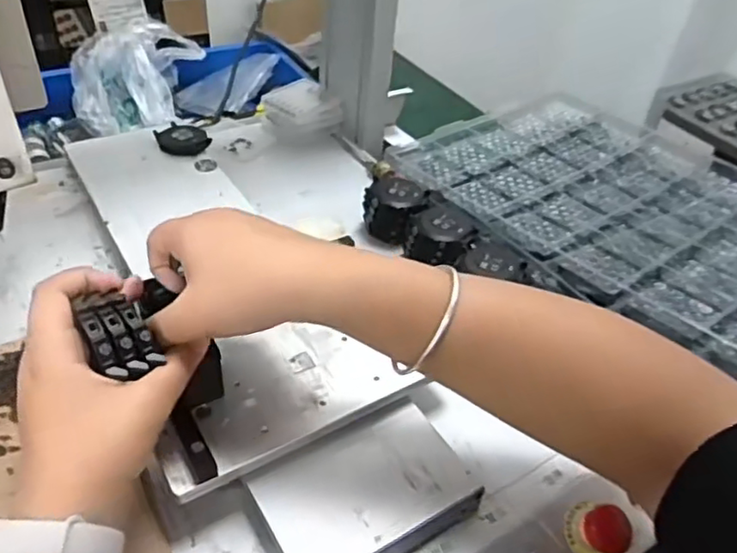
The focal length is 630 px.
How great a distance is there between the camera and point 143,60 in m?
0.871

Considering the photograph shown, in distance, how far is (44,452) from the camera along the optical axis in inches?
11.43

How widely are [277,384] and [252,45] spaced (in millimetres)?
796

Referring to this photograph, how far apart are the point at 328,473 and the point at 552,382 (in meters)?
0.146

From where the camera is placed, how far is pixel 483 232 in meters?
0.606

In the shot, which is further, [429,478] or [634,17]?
[634,17]

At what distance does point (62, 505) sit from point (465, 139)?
0.583 meters

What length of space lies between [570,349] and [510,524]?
143 mm

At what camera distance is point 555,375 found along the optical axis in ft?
1.033

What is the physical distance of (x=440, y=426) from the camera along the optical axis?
1.406 feet

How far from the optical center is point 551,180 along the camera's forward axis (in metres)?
0.678

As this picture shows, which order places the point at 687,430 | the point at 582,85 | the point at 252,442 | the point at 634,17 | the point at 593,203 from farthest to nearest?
the point at 582,85 → the point at 634,17 → the point at 593,203 → the point at 252,442 → the point at 687,430

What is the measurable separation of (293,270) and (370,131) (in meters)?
0.399

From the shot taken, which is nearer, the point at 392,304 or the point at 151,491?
the point at 392,304

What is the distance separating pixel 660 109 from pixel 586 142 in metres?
0.913

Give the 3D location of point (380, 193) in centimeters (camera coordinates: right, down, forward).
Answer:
(1.0, -7.4, 55.8)

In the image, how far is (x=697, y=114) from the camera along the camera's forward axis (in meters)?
1.478

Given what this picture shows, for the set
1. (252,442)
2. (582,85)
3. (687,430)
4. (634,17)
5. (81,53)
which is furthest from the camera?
(582,85)

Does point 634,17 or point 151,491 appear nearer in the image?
point 151,491

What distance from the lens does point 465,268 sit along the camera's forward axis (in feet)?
1.633

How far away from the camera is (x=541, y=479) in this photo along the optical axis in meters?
0.413

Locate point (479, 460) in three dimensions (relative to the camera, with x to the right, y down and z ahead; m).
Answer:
(0.074, 0.123, 0.417)

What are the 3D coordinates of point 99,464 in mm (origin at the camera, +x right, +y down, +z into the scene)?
(-125, 88, 291)
